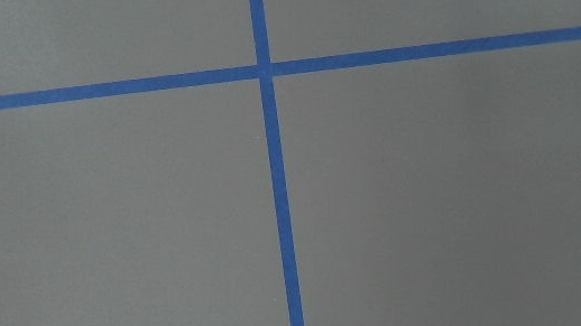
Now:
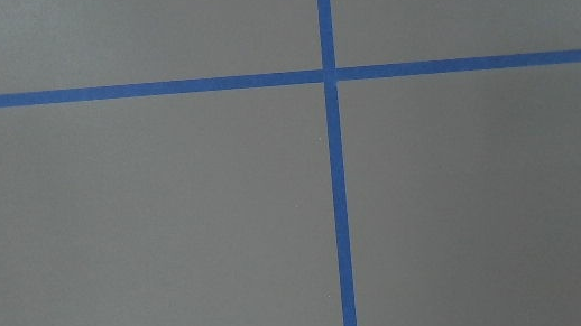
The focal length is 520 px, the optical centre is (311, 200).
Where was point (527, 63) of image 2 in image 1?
[467, 50]
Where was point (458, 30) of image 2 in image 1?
[395, 19]
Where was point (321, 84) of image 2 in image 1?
[256, 80]
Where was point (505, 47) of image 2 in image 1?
[444, 35]
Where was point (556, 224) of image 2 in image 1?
[503, 214]
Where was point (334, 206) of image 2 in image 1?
[276, 206]
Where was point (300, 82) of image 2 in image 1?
[234, 79]
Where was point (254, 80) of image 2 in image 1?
[186, 79]
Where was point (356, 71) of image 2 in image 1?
[292, 65]
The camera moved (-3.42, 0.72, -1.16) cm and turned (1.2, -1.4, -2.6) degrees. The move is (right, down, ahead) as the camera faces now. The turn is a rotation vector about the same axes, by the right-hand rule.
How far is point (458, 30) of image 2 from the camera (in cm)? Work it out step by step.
Match in image 1: (395, 19)
Lens distortion: small
Corrected for the turn = (395, 19) rotated by (-1.2, 1.4, 2.6) degrees = (415, 35)
Shift in x = 415 − 458 = -43 px
Pixels from centre = 415 − 311 = 104 px
Depth = (focal length × move right − pixels from centre × move ahead) ÷ shift = (520 × (-3.42) − 104 × (-1.16)) ÷ (-43) = (-1778.4 − (-120.64)) ÷ (-43) = -1657.76 ÷ (-43) = 38.6 cm
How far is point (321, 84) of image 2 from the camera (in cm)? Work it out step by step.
Match in image 1: (256, 80)
Lens distortion: small
Corrected for the turn = (256, 80) rotated by (-1.2, 1.4, 2.6) degrees = (274, 90)
Shift in x = 274 − 321 = -47 px
Pixels from centre = 274 − 311 = -37 px
Depth = (focal length × move right − pixels from centre × move ahead) ÷ shift = (520 × (-3.42) − (-37) × (-1.16)) ÷ (-47) = (-1778.4 − 42.92) ÷ (-47) = -1821.32 ÷ (-47) = 38.8 cm
